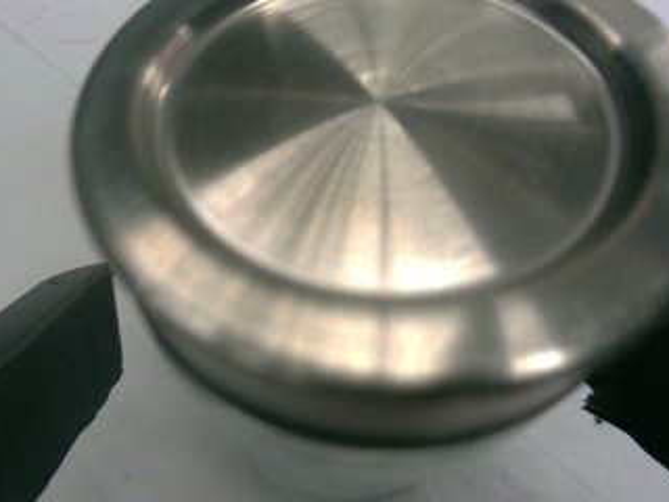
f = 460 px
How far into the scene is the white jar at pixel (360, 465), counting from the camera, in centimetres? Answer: Estimated at 12.9 centimetres.
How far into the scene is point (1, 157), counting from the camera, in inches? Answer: 7.3 inches.
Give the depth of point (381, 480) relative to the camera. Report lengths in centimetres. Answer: That's 12.7 centimetres.
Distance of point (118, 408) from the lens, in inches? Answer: 5.3 inches or so.
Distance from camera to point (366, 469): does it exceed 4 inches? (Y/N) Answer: Y
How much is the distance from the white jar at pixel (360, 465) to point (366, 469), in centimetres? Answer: Just about 0.2 centimetres.
